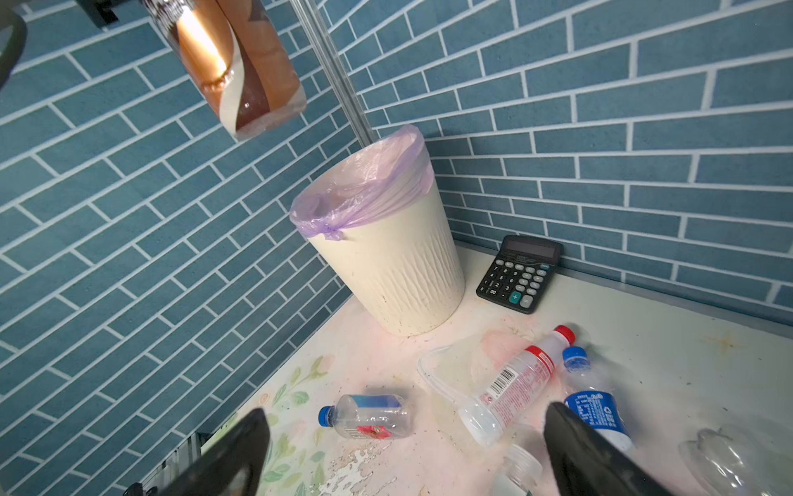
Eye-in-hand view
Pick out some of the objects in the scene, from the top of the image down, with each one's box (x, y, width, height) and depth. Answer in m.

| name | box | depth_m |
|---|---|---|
| brown can | [143, 0, 163, 139] | 0.166 |
| purple plastic bag | [290, 125, 144, 116] | 0.390 |
| white trash bin | [290, 125, 174, 211] | 0.403 |
| black calculator | [477, 235, 86, 79] | 0.546 |
| clear plastic bottle | [458, 325, 117, 121] | 0.360 |
| clear plastic bottle | [563, 346, 70, 105] | 0.330 |
| clear plastic bottle | [318, 395, 94, 44] | 0.424 |
| clear plastic bottle | [489, 444, 53, 52] | 0.323 |

